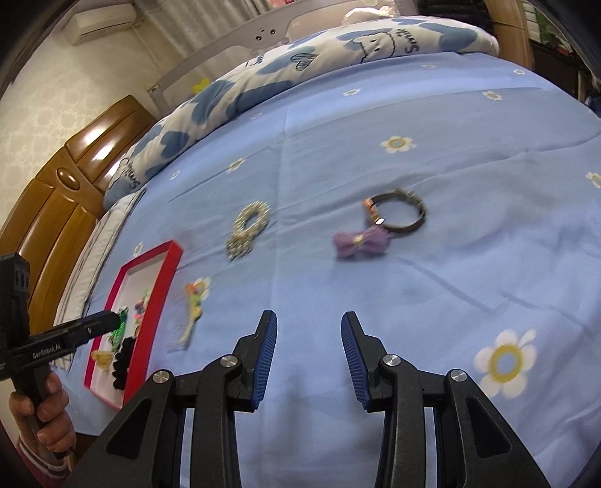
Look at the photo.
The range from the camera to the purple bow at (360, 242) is 19.6 cm.
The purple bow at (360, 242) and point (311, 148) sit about 24.3 cm from each other.
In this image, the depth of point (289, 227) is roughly 27.5 cm.
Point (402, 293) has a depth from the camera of 17.2 cm.
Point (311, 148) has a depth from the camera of 36.3 cm.
